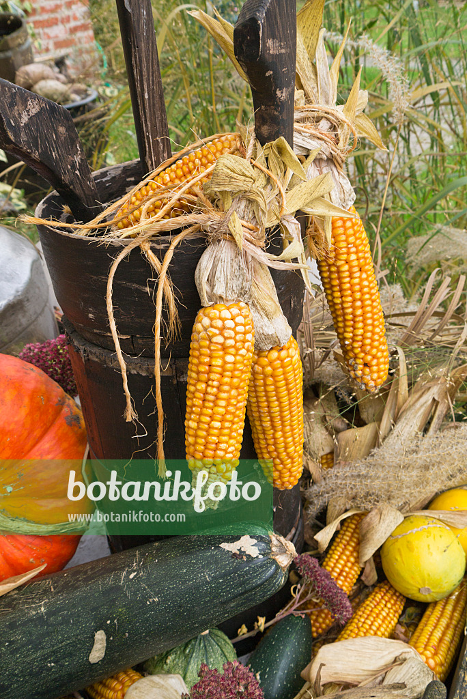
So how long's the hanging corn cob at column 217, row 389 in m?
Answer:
0.169 m
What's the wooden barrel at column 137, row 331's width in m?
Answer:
0.247 m
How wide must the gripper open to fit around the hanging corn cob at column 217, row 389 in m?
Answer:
0.054 m
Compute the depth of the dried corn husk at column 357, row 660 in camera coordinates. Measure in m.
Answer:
0.800 m
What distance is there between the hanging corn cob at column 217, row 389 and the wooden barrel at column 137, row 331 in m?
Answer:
0.121 m
